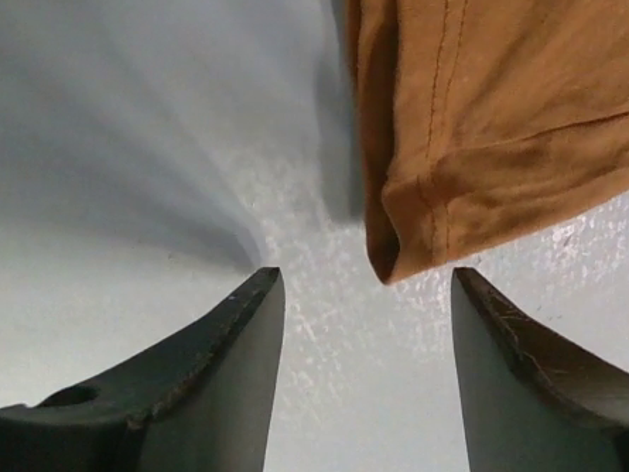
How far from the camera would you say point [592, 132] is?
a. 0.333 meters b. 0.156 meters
b
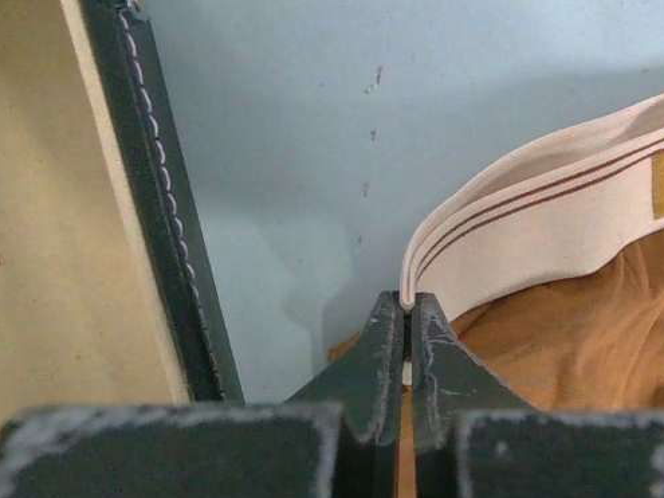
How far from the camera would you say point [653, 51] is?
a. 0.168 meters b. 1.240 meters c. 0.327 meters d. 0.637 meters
a
